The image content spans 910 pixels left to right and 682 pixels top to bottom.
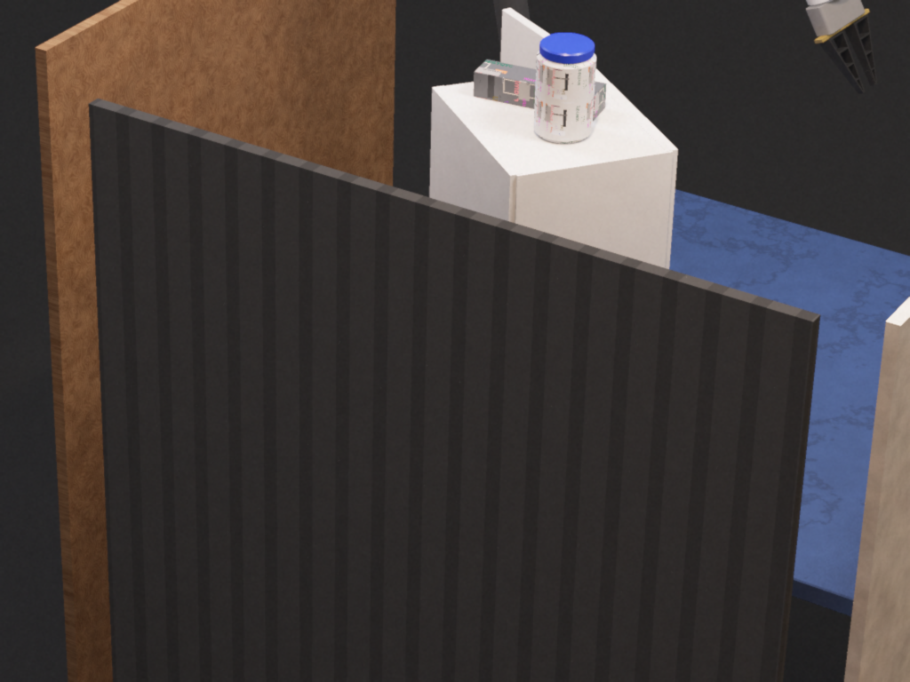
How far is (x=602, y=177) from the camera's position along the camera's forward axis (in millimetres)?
3895

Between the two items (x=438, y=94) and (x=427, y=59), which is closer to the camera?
(x=438, y=94)

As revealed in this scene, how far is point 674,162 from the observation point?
3.933 metres

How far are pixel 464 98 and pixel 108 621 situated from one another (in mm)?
1205

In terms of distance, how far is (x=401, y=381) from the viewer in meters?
3.657

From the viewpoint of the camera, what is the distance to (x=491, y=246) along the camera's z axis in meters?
3.486

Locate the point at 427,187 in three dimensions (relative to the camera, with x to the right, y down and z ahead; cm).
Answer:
(-6.5, -35.4, 664.1)

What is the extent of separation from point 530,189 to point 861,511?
25.66 inches

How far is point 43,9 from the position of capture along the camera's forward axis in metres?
7.465

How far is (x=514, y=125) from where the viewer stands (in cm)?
397.6

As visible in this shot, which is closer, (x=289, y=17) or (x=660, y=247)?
(x=660, y=247)

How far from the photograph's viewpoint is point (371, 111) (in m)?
5.017

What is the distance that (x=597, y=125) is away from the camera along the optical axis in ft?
13.067

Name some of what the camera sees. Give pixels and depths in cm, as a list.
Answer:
- jar (564, 88): 388.3 cm

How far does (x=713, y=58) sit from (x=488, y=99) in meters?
3.340

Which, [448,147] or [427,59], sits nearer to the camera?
[448,147]

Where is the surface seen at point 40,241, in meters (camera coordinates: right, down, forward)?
(-0.917, -0.219, 6.364)

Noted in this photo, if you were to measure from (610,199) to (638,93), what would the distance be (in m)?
3.231
